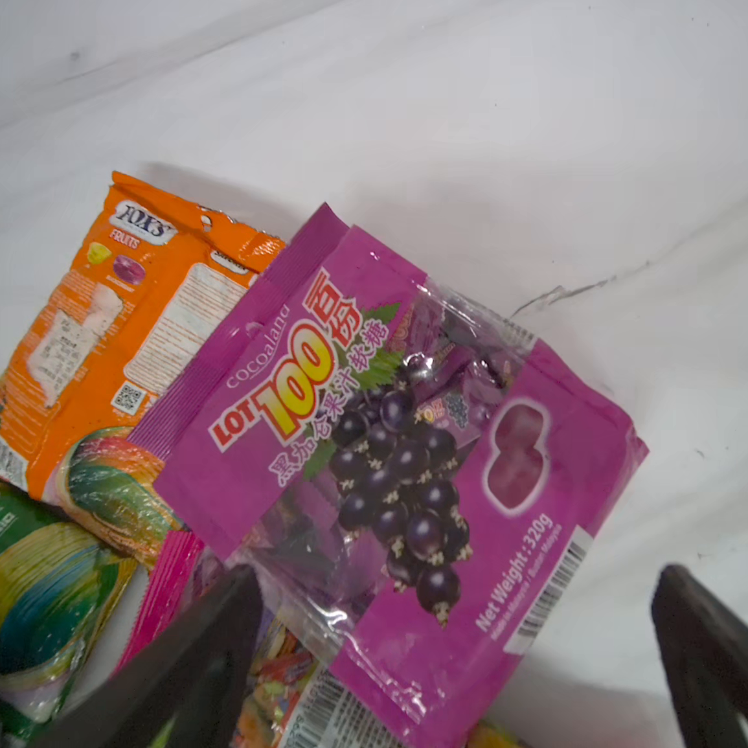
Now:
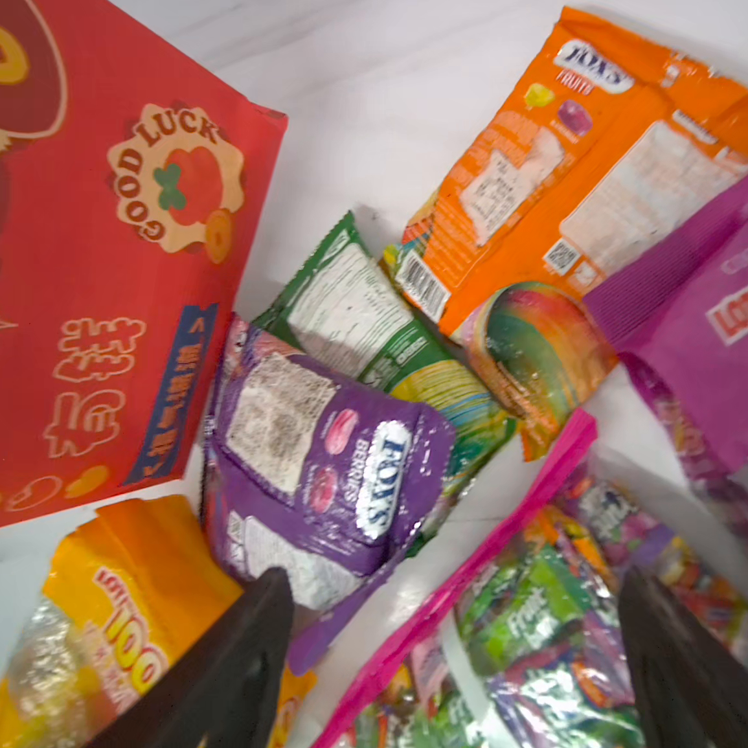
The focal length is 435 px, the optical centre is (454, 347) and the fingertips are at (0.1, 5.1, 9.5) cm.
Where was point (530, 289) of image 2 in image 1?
[103, 435]
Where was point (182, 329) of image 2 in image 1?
out of view
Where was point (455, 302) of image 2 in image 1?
[34, 468]
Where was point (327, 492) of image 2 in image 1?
out of view
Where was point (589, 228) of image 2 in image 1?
[150, 366]
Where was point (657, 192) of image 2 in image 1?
[204, 322]
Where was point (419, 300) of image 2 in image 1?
[5, 474]
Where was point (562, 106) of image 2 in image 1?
[116, 261]
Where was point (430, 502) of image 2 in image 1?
out of view
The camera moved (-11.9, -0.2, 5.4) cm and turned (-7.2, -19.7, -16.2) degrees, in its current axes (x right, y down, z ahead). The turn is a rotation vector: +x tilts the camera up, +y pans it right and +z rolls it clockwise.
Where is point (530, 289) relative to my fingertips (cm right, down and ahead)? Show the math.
Same point in image 1: (103, 435)
Lens distortion: small
With the camera's turn undone = (103, 435) rotated by (7.2, 19.7, 16.2) degrees = (301, 305)
Parallax in x = 301 − 530 = -229 px
Pixels from centre = 301 − 454 = -153 px
Depth = (focal length × move right − pixels from centre × move ahead) ÷ parallax = (435 × (-11.9) − (-153) × 5.4) ÷ (-229) = (-5176.5 − (-826.2)) ÷ (-229) = -4350.3 ÷ (-229) = 19.0 cm
Right of the camera = (x − centre x) × depth ÷ focal length = (530 − 454) × 19.0 ÷ 435 = 3.3 cm
Down from the camera = (y − centre y) × depth ÷ focal length = (289 − 347) × 19.0 ÷ 435 = -2.5 cm
Offset = (right, down, depth) − fingertips = (3.3, -2.5, 19.0) − (0.1, 5.1, 9.5) = (3.2, -7.6, 9.5) cm
Would the fingertips close on that exact spot? no
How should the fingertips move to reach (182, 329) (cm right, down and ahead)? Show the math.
Same point in image 1: out of view, so can't triangulate
Estimated depth ≈ 22.4 cm
Right of the camera = (x − centre x) × depth ÷ focal length = (182 − 454) × 22.4 ÷ 435 = -14.0 cm
Down from the camera = (y − centre y) × depth ÷ focal length = (329 − 347) × 22.4 ÷ 435 = -0.9 cm
Offset = (right, down, depth) − fingertips = (-14.0, -0.9, 22.4) − (0.1, 5.1, 9.5) = (-14.1, -6.0, 12.9) cm
Would the fingertips close on that exact spot? no
